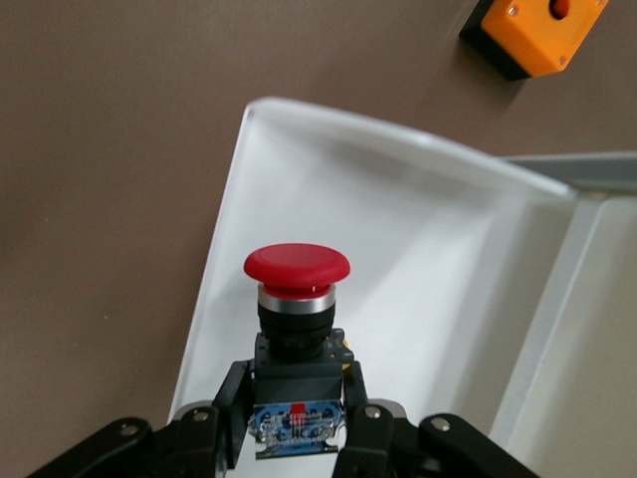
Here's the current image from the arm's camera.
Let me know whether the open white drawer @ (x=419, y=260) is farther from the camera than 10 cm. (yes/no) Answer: yes
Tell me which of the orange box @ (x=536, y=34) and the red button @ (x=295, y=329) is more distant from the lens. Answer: the orange box
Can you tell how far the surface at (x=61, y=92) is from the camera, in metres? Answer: 0.295 m
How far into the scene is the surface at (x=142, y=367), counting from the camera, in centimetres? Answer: 36.0 cm
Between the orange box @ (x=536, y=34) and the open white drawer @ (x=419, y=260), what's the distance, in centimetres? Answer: 23.5 cm
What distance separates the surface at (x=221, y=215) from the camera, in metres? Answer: 0.192 m
